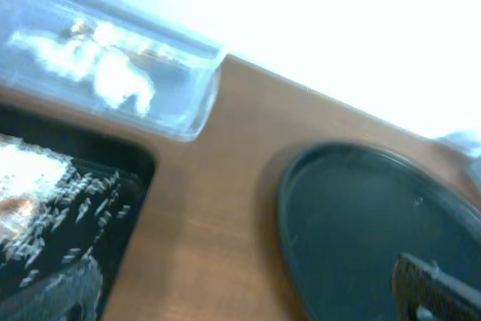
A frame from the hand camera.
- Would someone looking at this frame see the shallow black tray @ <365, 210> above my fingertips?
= yes
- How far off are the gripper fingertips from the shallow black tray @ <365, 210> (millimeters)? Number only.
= 325
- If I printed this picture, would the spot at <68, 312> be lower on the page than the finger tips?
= yes
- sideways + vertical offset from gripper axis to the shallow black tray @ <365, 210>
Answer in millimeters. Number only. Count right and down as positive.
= (149, 147)
